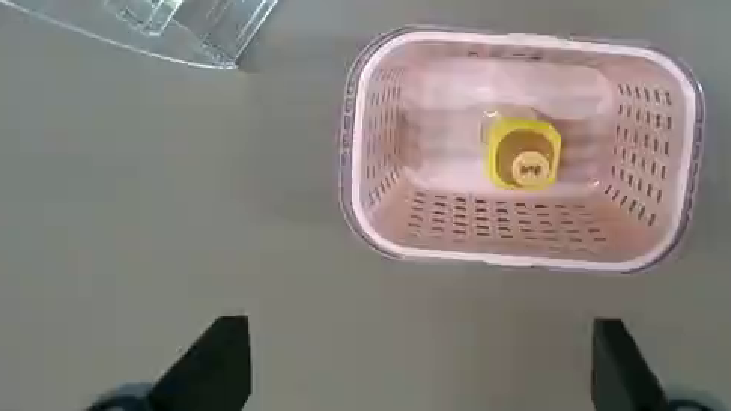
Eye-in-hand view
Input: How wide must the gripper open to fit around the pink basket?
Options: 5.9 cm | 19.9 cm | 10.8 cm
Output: 19.9 cm
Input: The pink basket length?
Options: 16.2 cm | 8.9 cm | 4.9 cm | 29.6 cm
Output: 29.6 cm
